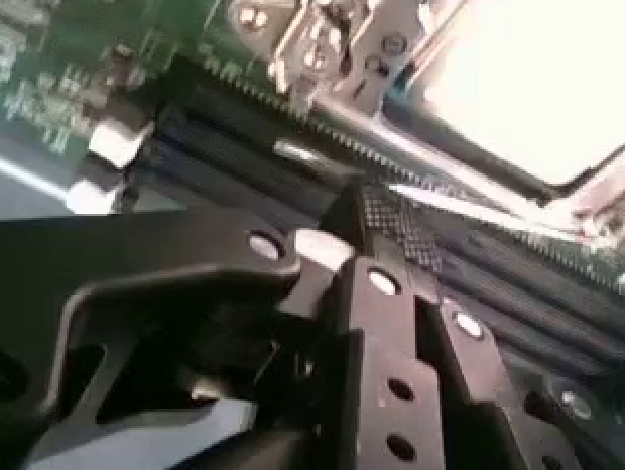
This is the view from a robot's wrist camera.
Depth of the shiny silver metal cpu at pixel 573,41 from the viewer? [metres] 0.128 m
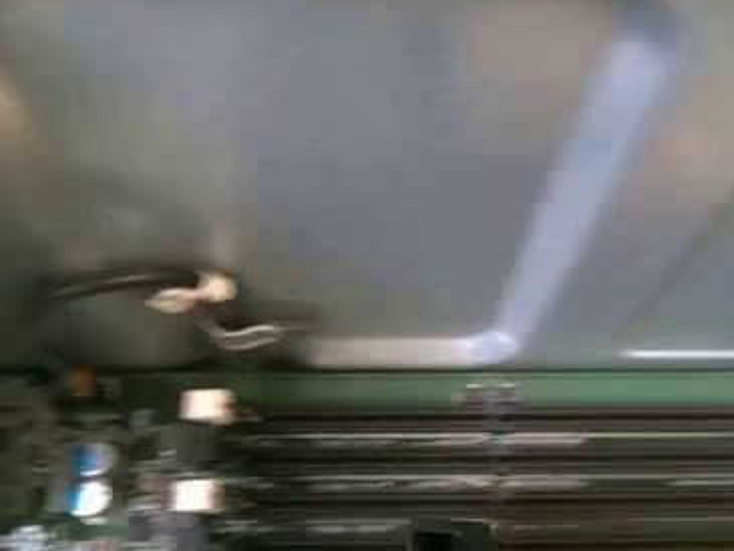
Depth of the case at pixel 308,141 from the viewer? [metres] 0.119 m
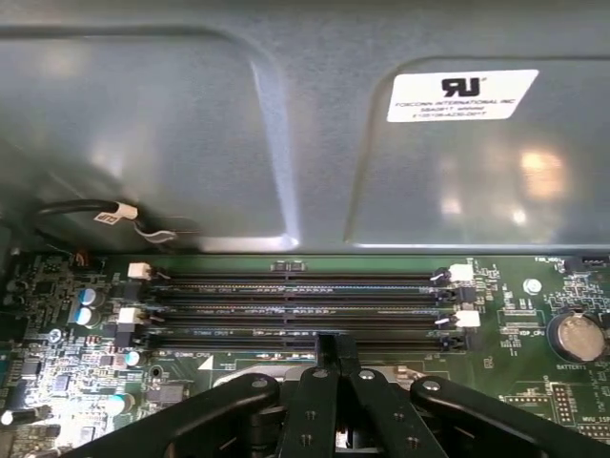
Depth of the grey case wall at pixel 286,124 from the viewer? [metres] 0.097 m
